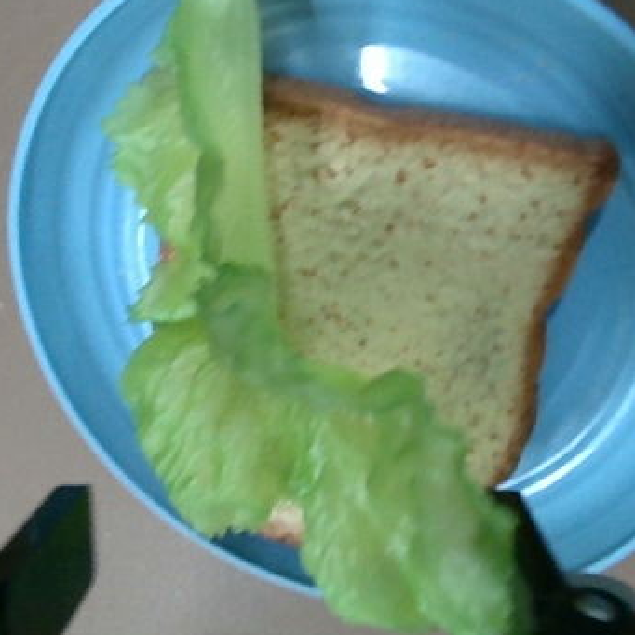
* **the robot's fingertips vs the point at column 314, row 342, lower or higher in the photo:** lower
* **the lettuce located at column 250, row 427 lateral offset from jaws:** 11 mm to the left
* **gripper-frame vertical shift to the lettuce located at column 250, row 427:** 18 mm up
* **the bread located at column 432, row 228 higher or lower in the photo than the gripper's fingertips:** higher
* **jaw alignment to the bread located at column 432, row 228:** 33 mm to the right, 63 mm up
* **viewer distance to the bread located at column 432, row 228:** 176 mm
